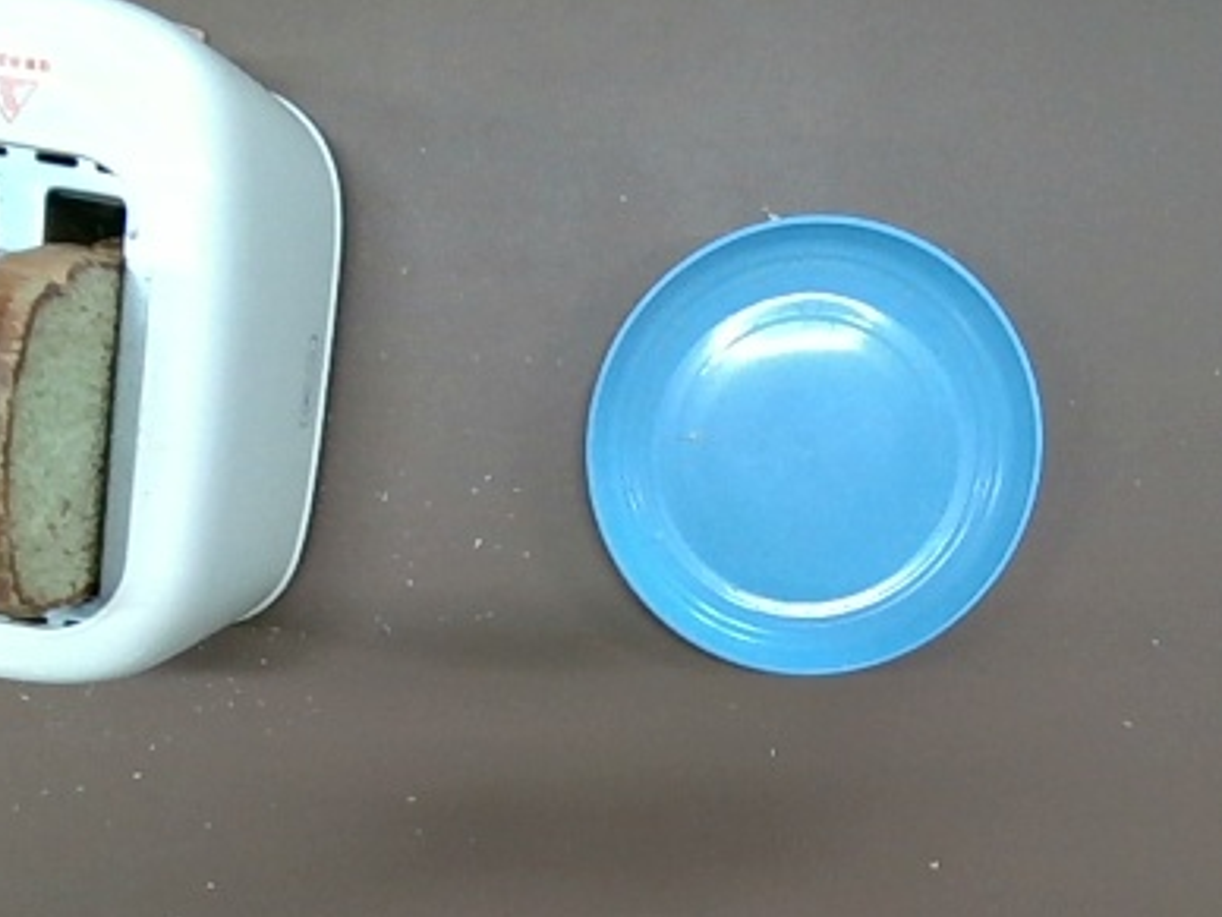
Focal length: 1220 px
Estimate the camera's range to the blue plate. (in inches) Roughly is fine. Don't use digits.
twenty-two inches
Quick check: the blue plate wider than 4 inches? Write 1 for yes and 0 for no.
1
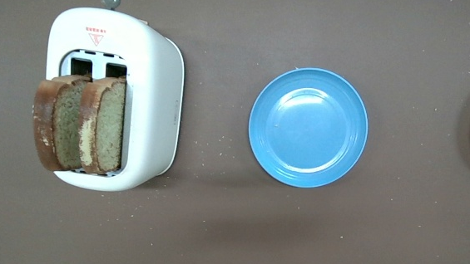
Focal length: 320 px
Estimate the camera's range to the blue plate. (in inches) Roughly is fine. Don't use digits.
twenty-two inches
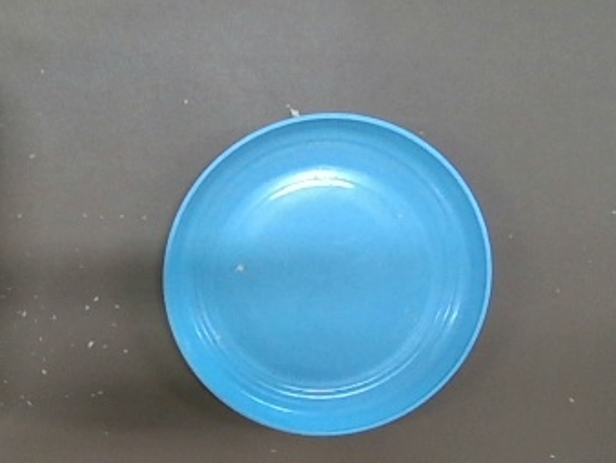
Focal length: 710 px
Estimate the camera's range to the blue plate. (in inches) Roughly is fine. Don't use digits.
eighteen inches
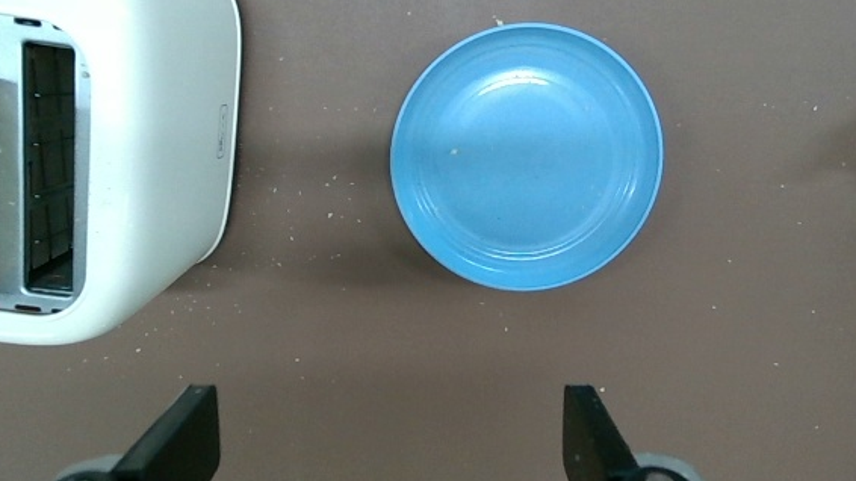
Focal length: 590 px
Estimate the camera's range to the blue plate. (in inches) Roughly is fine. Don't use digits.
seventeen inches
